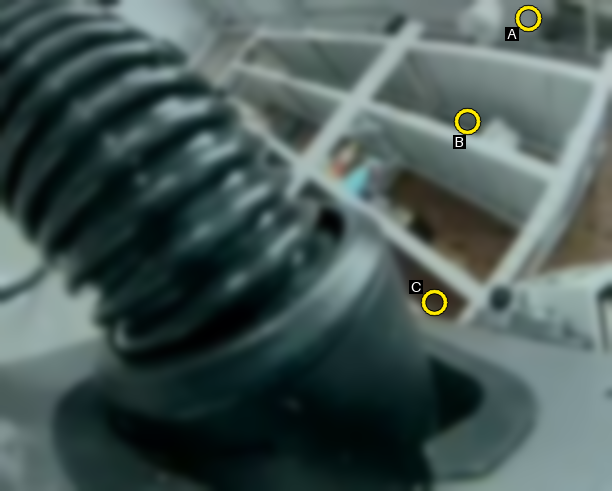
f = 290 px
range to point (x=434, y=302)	1.5 m.
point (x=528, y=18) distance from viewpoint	1.1 m.
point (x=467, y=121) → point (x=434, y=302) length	1.1 m.
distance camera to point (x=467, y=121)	1.5 m.
